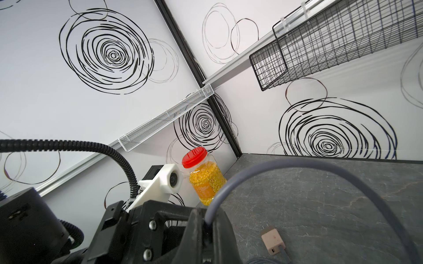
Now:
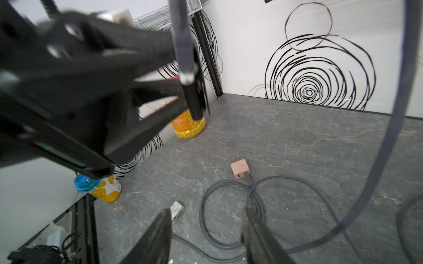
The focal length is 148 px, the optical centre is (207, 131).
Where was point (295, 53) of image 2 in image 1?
[302, 114]
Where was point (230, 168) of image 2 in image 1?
[261, 241]
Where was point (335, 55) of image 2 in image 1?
[340, 113]
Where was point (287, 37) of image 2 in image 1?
[290, 103]
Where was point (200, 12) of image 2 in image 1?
[213, 94]
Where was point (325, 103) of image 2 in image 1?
[350, 155]
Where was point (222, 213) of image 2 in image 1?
out of view
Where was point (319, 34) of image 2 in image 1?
[318, 98]
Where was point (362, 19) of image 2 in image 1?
[353, 84]
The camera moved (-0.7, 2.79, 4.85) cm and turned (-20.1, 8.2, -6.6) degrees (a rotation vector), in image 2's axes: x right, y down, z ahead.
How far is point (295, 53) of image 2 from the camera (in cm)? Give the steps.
Match in image 1: (302, 114)
Lens distortion: small, but non-square pixels can throw off triangulation
Depth ≈ 48.3 cm
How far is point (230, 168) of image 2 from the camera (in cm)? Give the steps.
Match in image 1: (261, 241)
Lens distortion: small, but non-square pixels can throw off triangulation
Depth ≈ 41.9 cm
